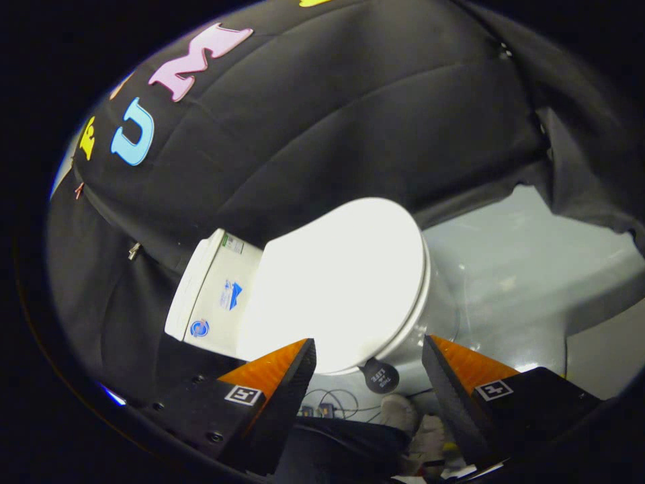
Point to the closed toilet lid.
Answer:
(343,282)

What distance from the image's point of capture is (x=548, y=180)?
0.35 metres

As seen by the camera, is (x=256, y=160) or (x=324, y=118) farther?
(x=256, y=160)

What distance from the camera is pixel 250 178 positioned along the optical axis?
669 millimetres

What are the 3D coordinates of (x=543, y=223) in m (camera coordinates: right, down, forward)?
(0.533, -0.063, 0.336)

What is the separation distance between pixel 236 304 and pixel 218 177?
479 millimetres

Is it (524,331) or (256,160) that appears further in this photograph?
(256,160)

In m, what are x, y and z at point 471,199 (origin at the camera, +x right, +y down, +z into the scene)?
(0.443, -0.157, 0.545)

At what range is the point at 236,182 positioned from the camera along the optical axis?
2.248ft

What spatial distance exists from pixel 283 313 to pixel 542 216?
0.66 meters

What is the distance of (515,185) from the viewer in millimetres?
451

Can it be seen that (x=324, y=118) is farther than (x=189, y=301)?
Yes

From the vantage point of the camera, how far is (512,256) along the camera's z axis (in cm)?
37.2

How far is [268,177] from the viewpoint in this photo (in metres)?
0.66

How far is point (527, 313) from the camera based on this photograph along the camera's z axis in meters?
0.29

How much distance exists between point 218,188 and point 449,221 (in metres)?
0.77

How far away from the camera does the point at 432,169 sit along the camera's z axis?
56.5 cm

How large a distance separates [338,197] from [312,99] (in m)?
0.37
